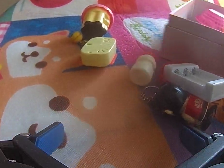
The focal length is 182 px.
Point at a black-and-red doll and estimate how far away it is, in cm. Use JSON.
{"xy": [183, 105], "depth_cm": 16.8}
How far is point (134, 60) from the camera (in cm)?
25.8
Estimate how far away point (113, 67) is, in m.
0.241
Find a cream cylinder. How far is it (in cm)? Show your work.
Pixel: (143, 70)
Edge pixels: (137, 85), (148, 54)
Span in pixels = √((148 - 137)² + (85 - 54)²) = 33 px
Actual span ≈ 3.9 cm
Distance from the camera = focal length · actual span / span in pixels = 182 · 3.9 / 33 = 21.5 cm
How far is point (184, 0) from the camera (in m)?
0.483
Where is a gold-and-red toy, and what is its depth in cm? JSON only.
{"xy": [98, 16], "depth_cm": 26.9}
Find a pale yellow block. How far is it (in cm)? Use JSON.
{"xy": [98, 52], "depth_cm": 21.9}
